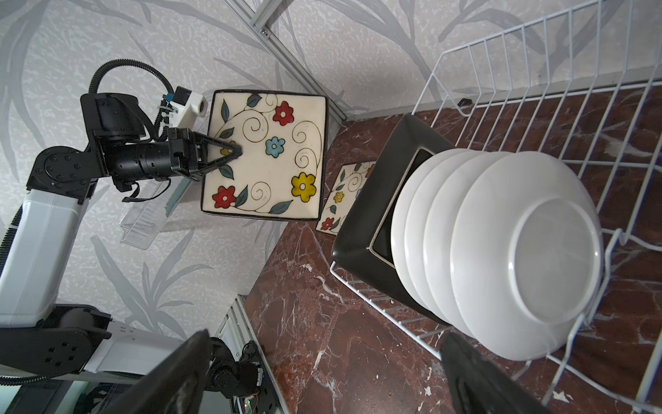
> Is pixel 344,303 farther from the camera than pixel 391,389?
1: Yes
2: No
1: Yes
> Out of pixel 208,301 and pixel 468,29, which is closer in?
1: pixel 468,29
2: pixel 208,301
1: pixel 468,29
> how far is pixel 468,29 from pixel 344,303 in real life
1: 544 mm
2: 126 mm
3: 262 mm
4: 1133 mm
1: 544 mm
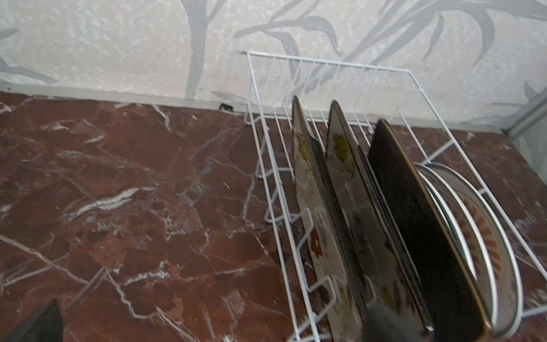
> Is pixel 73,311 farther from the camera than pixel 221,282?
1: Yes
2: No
2: No
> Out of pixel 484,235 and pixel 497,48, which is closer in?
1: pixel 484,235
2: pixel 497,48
1: pixel 484,235
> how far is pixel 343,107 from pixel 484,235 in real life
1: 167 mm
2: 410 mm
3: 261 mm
2: 410 mm
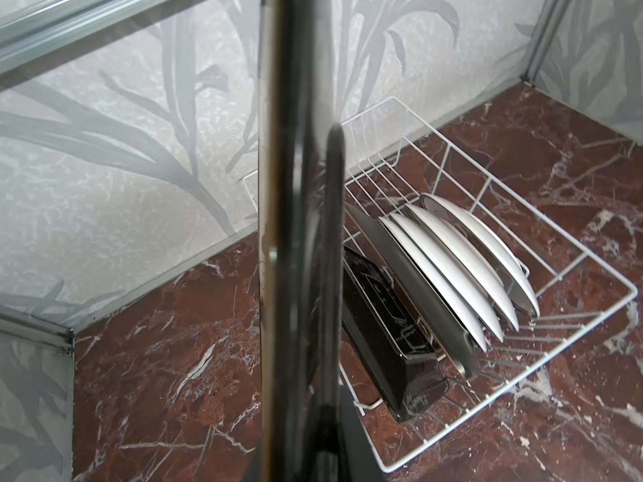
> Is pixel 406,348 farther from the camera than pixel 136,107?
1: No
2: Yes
1: No
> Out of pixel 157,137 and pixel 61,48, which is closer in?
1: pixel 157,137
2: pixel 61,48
2: pixel 61,48
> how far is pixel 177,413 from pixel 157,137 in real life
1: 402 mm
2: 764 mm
1: 402 mm
